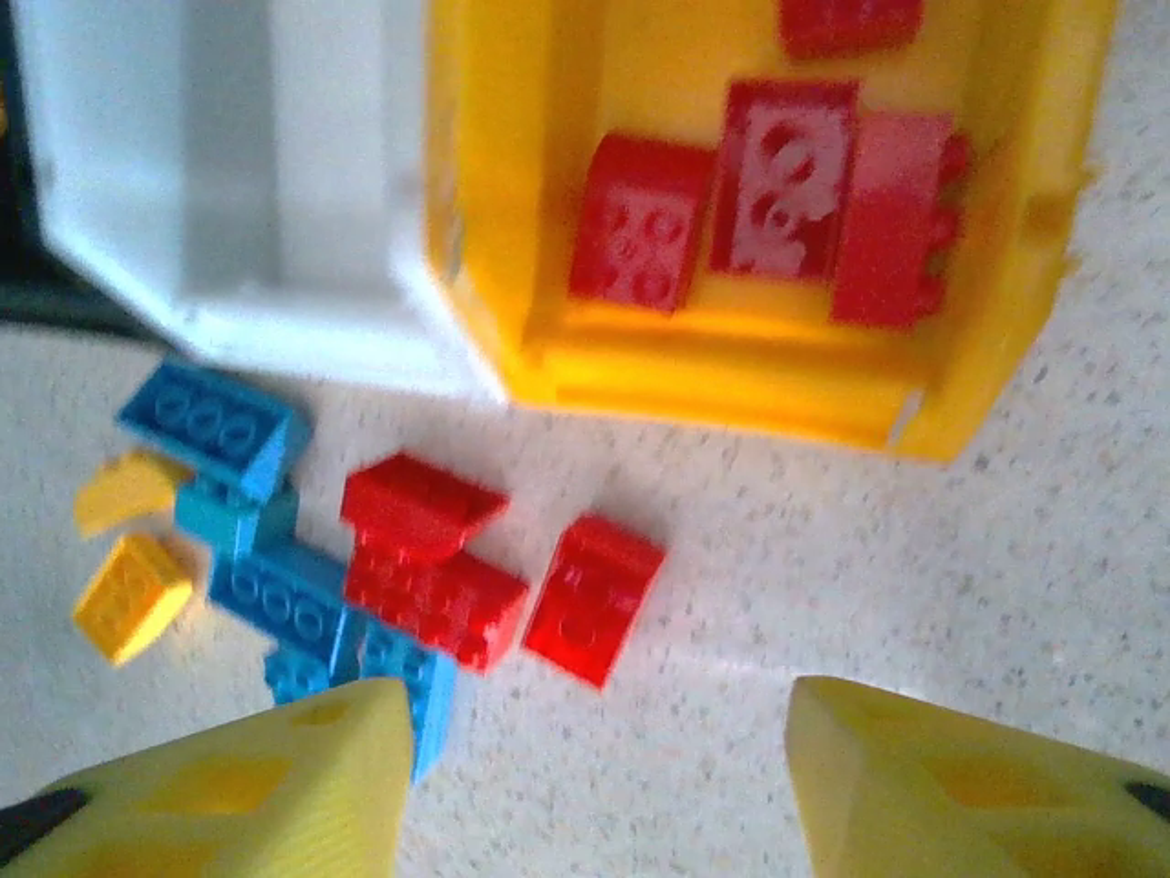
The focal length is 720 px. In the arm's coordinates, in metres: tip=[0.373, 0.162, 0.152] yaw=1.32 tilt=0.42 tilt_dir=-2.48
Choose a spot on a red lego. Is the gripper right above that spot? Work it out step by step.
Red lego: pixel (604, 567)
Where the gripper would land: (747, 467)
Offset right in the image ≈ -0.041 m
Offset up in the image ≈ -0.030 m
Image right, in the arm's axes = (cos(yaw), sin(yaw)) = (cos(1.32), sin(1.32)) = (0.248, 0.969)
Image up, in the arm's axes = (-sin(yaw), cos(yaw)) = (-0.969, 0.248)
Move = offset right * image right + offset up * image up = -0.041 * (0.248, 0.969) + (-0.030) * (-0.969, 0.248) = (0.019, -0.047) m
Target = tip + move = (0.373, 0.162) + (0.019, -0.047) = (0.392, 0.115) m
Length of the move = sqrt(0.019^2 + (-0.047)^2) = 0.051 m
Lined up (within 0.02 m)? 0.051 >= 0.02, so no
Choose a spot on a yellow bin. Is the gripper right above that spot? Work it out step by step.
Yellow bin: pixel (534, 77)
Where the gripper would land: (747, 467)
Offset right in the image ≈ -0.045 m
Offset up in the image ≈ 0.105 m
Image right, in the arm's axes = (cos(yaw), sin(yaw)) = (cos(1.32), sin(1.32)) = (0.248, 0.969)
Image up, in the arm's axes = (-sin(yaw), cos(yaw)) = (-0.969, 0.248)
Move = offset right * image right + offset up * image up = -0.045 * (0.248, 0.969) + 0.105 * (-0.969, 0.248) = (-0.113, -0.018) m
Target = tip + move = (0.373, 0.162) + (-0.113, -0.018) = (0.260, 0.144) m
Length of the move = sqrt((-0.113)^2 + (-0.018)^2) = 0.114 m
Lined up (within 0.02 m)? 0.114 >= 0.02, so no
